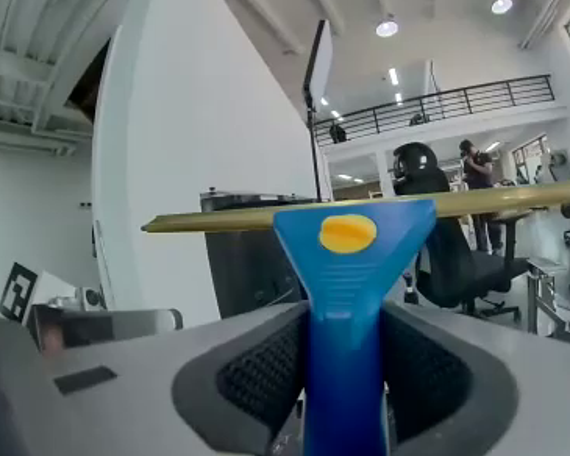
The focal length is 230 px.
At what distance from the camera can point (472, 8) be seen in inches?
105.54

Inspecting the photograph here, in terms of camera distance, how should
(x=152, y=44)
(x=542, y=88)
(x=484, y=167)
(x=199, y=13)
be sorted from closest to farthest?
(x=152, y=44), (x=199, y=13), (x=484, y=167), (x=542, y=88)

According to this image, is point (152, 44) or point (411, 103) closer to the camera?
point (152, 44)

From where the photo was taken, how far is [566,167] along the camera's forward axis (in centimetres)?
147.9

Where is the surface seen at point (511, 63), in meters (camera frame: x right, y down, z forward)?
(4.929, -3.685, 2.956)

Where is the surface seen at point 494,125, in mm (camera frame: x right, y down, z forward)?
(4326, -2102, 3427)

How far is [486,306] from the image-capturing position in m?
1.032

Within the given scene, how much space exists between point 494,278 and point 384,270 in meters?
1.183

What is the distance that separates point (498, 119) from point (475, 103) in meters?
0.694

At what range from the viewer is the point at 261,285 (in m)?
1.199

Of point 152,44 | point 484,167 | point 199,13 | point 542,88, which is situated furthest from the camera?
point 542,88

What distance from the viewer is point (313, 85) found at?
0.941 m

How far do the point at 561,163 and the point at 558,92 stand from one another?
3.254m

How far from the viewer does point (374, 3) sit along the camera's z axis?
3559 mm

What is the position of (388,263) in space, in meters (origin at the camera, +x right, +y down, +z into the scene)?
(0.043, 0.016, 0.094)

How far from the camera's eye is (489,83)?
11.057ft

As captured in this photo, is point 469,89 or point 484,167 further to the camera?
point 469,89

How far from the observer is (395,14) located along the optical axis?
3630 millimetres

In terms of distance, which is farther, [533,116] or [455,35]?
[455,35]

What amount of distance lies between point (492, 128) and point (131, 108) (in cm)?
580.7

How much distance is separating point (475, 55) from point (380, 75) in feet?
7.936

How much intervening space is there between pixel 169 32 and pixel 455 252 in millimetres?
1447

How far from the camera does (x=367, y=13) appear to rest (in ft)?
12.462
